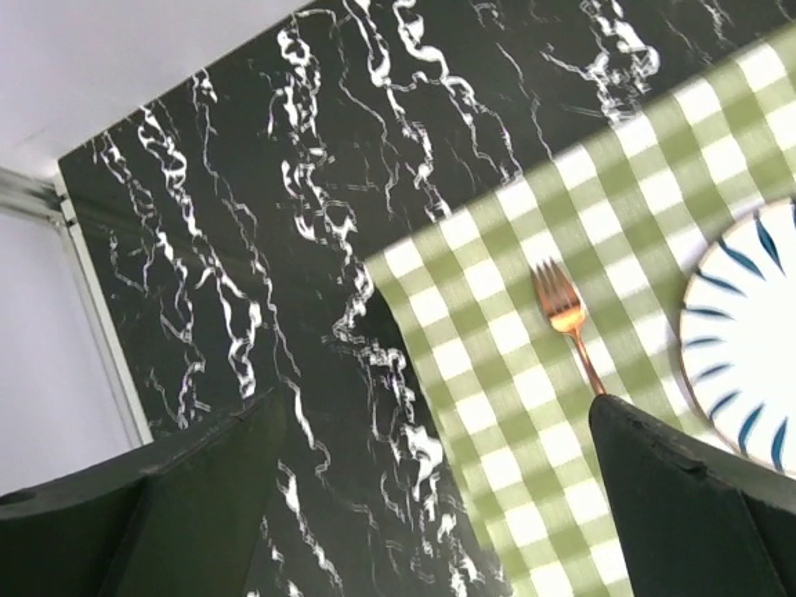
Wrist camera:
Looking down the gripper's axis, the fingertips are behind the green-and-white checked cloth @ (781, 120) by 29.8 centimetres.
The side of the gripper that the green-and-white checked cloth is on is the right.
